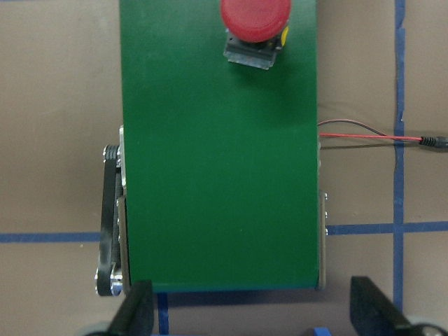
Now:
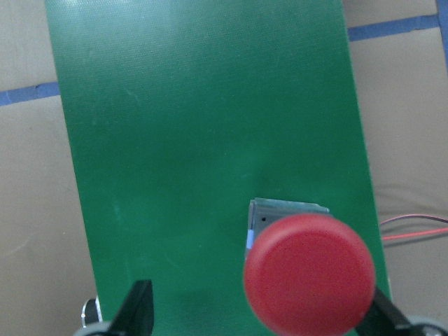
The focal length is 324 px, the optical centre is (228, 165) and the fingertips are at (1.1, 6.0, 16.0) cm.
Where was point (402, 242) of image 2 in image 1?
[340, 146]
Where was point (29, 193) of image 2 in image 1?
[70, 70]
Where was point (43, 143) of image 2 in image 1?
[87, 32]
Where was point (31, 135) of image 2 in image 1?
[79, 25]
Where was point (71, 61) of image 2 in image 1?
out of view
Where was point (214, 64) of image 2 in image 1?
out of view
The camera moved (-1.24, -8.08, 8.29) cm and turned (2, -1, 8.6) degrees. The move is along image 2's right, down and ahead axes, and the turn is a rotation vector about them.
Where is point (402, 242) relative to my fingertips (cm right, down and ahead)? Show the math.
In image 1: (340, 146)
Lens distortion: small
Corrected for the turn = (340, 146) rotated by (-2, 1, -8.6) degrees = (343, 140)
Parallax in y = 140 - 242 = -102 px
Pixels from centre = 140 - 165 = -25 px
Depth = (focal length × move down - pixels from centre × move ahead) / parallax = (324 × (-8.08) - (-25) × 8.29) / (-102) = (-2617.92 - (-207.25)) / (-102) = -2410.67 / (-102) = 23.6 cm
Right of the camera = (x - centre x) × depth / focal length = (402 - 228) × 23.6 / 324 = 12.7 cm
Down from the camera = (y - centre y) × depth / focal length = (242 - 165) × 23.6 / 324 = 5.6 cm
Offset = (right, down, depth) - fingertips = (12.7, 5.6, 23.6) - (1.1, 6.0, 16.0) = (11.6, -0.4, 7.6) cm
Between the fingers? no
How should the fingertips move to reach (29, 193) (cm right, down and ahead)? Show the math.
In image 1: (70, 70)
Lens distortion: small
Corrected for the turn = (70, 70) rotated by (-2, 1, -8.6) degrees = (67, 107)
Parallax in y = 107 - 193 = -86 px
Pixels from centre = 107 - 165 = -58 px
Depth = (focal length × move down - pixels from centre × move ahead) / parallax = (324 × (-8.08) - (-58) × 8.29) / (-86) = (-2617.92 - (-480.82)) / (-86) = -2137.1 / (-86) = 24.8 cm
Right of the camera = (x - centre x) × depth / focal length = (29 - 228) × 24.8 / 324 = -15.2 cm
Down from the camera = (y - centre y) × depth / focal length = (193 - 165) × 24.8 / 324 = 2.1 cm
Offset = (right, down, depth) - fingertips = (-15.2, 2.1, 24.8) - (1.1, 6.0, 16.0) = (-16.3, -3.9, 8.8) cm
Between the fingers? no
